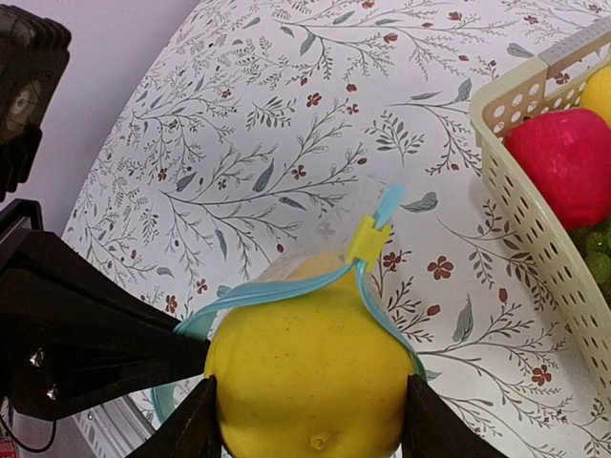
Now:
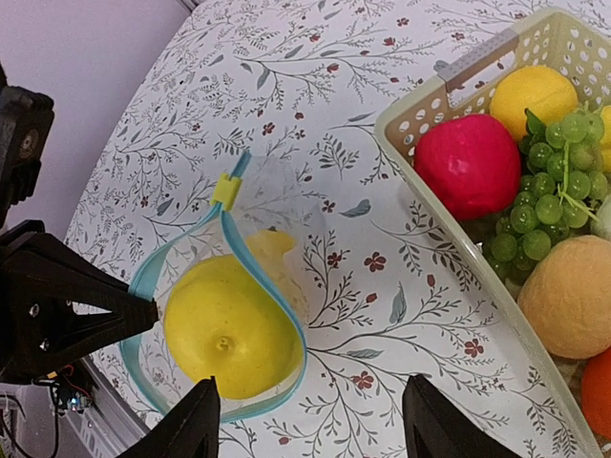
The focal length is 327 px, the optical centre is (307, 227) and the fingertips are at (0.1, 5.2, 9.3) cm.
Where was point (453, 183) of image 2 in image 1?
[558, 187]
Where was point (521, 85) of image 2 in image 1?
out of view
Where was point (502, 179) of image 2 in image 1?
[607, 190]
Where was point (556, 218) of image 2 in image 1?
out of view
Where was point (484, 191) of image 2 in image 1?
[590, 200]
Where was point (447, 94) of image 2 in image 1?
[546, 81]
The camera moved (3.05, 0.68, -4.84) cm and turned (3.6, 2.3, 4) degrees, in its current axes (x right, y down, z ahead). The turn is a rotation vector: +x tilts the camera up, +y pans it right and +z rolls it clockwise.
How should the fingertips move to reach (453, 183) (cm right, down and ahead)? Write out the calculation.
Same point in image 1: (558, 187)
Lens distortion: too large to triangulate
Depth by eye ≈ 18.3 cm
Right of the camera ≈ 8.9 cm
Down from the camera ≈ -2.6 cm
Offset = (right, down, depth) - fingertips = (8.9, -2.6, 18.3) - (0.1, 5.2, 9.3) = (8.8, -7.8, 9.0) cm
Between the fingers? no
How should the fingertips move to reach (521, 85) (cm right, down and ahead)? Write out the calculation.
Same point in image 1: out of view, so can't triangulate
Depth by eye ≈ 18.9 cm
Right of the camera ≈ 15.9 cm
Down from the camera ≈ -10.5 cm
Offset = (right, down, depth) - fingertips = (15.9, -10.5, 18.9) - (0.1, 5.2, 9.3) = (15.8, -15.7, 9.6) cm
Between the fingers? no
